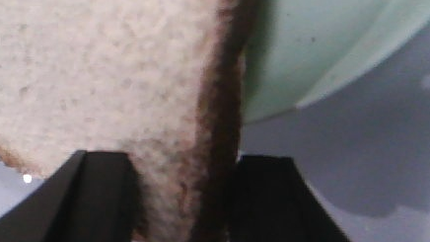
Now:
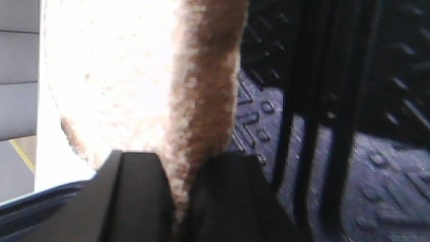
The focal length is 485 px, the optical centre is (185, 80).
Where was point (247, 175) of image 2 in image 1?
on the gripper
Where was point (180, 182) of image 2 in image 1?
moved
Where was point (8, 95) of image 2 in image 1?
out of view
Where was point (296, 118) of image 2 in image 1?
out of view
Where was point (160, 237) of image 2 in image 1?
on the gripper
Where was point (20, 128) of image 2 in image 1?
out of view
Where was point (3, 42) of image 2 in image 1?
out of view
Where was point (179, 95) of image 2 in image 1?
moved
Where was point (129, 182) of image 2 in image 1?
on the gripper
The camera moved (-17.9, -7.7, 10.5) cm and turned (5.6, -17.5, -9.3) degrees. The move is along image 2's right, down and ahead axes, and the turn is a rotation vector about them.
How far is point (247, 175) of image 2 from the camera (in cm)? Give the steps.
Match in image 1: it moves with the camera, so can't triangulate
Depth by eye ≈ 10.6 cm
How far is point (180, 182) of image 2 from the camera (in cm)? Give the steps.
Match in image 1: it moved, so can't triangulate
Depth by eye ≈ 10.9 cm
